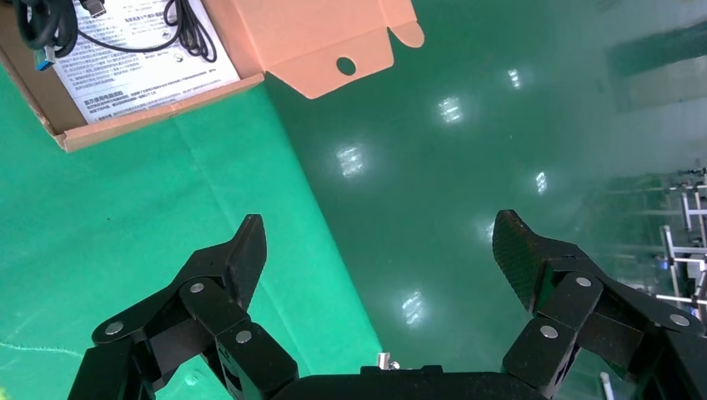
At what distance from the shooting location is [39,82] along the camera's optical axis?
295 millimetres

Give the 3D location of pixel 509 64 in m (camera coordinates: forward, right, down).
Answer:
(0.761, 0.324, -0.294)

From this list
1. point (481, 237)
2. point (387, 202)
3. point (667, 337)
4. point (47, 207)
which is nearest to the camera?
point (667, 337)

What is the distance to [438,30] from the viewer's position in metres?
0.62

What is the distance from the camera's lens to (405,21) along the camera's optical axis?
0.47 m

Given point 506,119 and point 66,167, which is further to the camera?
point 506,119

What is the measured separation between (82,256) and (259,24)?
0.886 feet

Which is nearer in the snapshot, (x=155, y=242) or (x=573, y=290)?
(x=573, y=290)

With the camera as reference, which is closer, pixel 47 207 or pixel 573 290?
pixel 573 290

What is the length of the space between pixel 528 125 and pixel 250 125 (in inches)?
25.34

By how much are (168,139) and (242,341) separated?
32.8cm

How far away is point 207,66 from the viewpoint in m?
0.38

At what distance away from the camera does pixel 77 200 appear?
1.006ft

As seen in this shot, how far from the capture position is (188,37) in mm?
368

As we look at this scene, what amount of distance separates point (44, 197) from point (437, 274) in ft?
1.63

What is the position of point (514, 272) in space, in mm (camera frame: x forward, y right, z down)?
(134, 59, 25)

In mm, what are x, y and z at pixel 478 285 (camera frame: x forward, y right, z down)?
(653, 220, 146)

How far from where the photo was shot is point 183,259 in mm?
355

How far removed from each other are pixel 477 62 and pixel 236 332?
2.364ft

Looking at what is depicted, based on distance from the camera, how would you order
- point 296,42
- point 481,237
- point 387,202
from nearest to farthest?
1. point 296,42
2. point 387,202
3. point 481,237

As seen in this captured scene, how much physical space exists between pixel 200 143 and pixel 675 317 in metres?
0.38

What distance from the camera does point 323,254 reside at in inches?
17.97

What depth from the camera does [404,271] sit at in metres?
0.54
